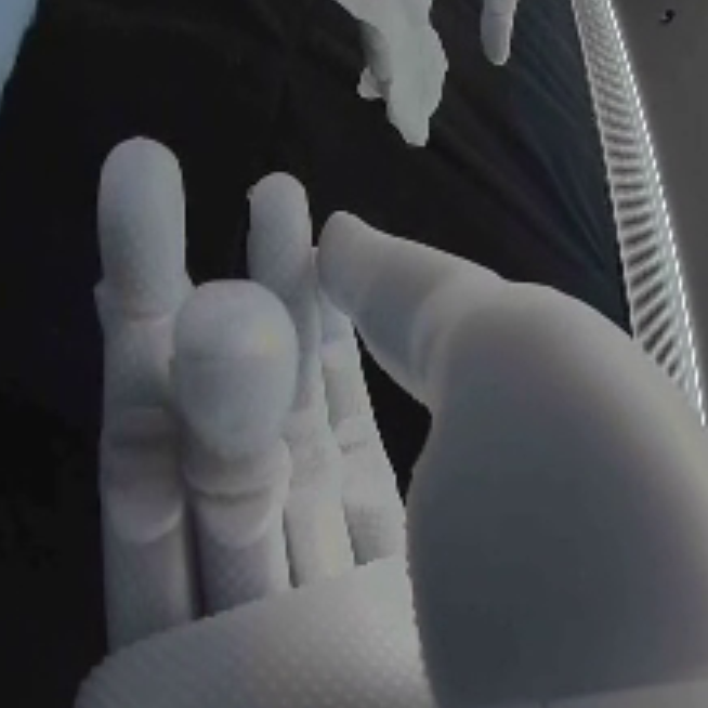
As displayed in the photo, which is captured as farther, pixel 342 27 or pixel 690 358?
pixel 690 358

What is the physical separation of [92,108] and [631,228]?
63.11 inches

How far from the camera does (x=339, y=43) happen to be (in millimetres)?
830

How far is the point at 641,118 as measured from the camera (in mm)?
1392

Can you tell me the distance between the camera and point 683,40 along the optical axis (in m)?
1.271

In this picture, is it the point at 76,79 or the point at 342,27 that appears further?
the point at 342,27

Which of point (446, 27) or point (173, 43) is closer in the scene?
point (173, 43)

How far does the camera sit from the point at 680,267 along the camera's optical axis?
3.959 feet

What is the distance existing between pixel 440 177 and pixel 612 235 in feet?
2.850

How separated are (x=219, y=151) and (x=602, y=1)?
2028 millimetres

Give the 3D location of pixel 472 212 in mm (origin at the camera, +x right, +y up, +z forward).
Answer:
(269, 264, 960)

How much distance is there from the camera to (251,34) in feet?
2.363

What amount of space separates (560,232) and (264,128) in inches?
35.08

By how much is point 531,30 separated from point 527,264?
87.7 cm

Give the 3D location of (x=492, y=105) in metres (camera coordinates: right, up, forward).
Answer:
(0.370, 0.563, 1.104)

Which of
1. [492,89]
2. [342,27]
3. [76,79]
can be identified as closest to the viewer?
[76,79]

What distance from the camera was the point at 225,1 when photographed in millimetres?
702

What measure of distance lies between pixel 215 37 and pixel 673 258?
1462 mm

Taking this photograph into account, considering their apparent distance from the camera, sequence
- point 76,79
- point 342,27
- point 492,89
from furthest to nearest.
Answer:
point 492,89, point 342,27, point 76,79

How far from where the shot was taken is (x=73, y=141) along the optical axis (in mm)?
534

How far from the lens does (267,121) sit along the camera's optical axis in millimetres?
708

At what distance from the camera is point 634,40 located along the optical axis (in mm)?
1473

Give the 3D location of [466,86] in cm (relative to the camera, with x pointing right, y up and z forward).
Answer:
(28.1, 57.6, 105.3)
